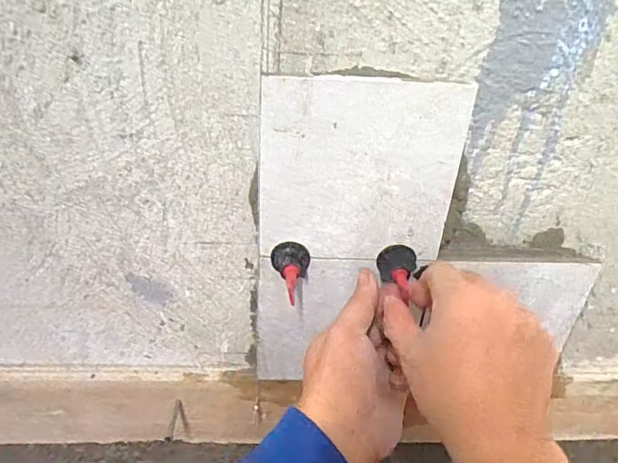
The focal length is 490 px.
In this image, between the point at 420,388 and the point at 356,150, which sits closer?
the point at 420,388

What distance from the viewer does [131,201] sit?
0.39 meters

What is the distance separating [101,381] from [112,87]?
0.939 feet

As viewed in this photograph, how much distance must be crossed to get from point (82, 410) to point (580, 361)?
1.689 feet

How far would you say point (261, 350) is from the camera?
0.46 metres

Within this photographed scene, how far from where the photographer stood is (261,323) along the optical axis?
437mm

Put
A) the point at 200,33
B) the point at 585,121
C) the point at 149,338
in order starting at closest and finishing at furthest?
the point at 200,33 < the point at 585,121 < the point at 149,338

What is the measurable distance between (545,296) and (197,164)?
12.75 inches

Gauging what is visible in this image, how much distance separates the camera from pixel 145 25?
32.0 cm

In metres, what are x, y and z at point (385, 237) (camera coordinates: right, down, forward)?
(0.062, 0.005, 0.395)

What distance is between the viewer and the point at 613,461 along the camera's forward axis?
2.003 ft

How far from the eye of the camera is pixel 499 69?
345 millimetres

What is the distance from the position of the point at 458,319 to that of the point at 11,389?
17.10 inches

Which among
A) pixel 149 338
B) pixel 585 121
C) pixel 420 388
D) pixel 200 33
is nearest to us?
pixel 420 388

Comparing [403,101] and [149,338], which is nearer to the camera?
[403,101]

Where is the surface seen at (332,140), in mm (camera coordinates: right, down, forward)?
(17, -65, 347)

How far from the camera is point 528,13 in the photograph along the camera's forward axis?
0.33 metres

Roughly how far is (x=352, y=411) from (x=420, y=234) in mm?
151

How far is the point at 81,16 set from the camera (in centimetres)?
31.5

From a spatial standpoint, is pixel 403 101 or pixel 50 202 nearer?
pixel 403 101

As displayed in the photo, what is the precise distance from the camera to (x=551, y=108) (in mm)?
363

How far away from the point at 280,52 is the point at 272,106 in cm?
3.8

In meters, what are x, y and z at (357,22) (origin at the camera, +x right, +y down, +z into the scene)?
(0.032, -0.139, 0.325)
